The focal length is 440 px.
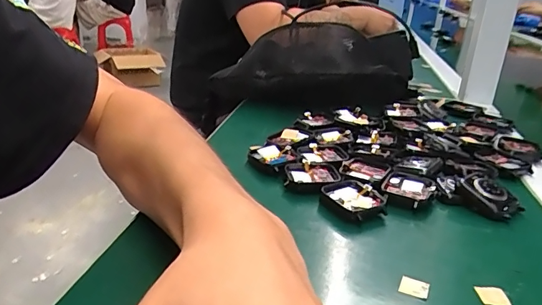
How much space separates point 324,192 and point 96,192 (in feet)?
5.309

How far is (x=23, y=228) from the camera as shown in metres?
1.558

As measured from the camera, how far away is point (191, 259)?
170mm

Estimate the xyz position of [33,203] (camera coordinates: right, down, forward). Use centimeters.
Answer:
(-91.1, 19.7, 168.7)

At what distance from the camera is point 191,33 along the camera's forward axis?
3.714 ft

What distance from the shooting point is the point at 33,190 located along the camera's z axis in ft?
5.728

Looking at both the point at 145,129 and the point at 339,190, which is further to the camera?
the point at 339,190

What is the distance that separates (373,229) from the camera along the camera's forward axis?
1.011 ft

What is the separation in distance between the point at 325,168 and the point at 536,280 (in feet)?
0.560

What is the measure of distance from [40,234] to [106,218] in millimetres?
289

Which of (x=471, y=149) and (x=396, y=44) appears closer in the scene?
(x=471, y=149)

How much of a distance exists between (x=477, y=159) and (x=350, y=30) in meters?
0.288

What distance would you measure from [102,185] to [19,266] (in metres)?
0.464

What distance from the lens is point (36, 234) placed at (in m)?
1.548

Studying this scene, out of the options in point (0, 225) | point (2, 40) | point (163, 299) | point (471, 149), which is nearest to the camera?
point (163, 299)

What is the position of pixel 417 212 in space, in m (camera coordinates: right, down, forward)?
(0.109, 0.044, 0.326)

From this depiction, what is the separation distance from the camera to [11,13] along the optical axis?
0.297 metres

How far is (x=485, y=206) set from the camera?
0.327 metres

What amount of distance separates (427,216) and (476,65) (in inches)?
16.80

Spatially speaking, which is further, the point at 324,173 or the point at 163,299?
the point at 324,173

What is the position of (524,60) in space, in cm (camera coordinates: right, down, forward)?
(103.4, -37.4, 179.3)

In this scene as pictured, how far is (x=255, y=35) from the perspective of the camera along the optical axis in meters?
0.942

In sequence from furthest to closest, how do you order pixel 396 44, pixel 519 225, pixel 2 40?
pixel 396 44
pixel 519 225
pixel 2 40
